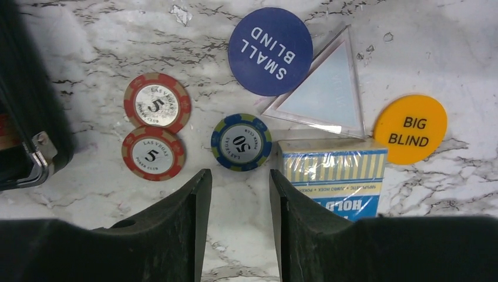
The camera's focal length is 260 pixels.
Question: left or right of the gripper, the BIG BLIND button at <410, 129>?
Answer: right

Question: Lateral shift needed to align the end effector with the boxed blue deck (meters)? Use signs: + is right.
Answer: 0.056

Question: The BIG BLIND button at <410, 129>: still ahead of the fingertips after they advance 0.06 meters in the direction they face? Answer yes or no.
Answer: no

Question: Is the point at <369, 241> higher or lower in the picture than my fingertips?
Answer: lower

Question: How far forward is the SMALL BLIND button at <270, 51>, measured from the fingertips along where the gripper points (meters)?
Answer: 0.049

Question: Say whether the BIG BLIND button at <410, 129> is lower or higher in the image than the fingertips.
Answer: higher

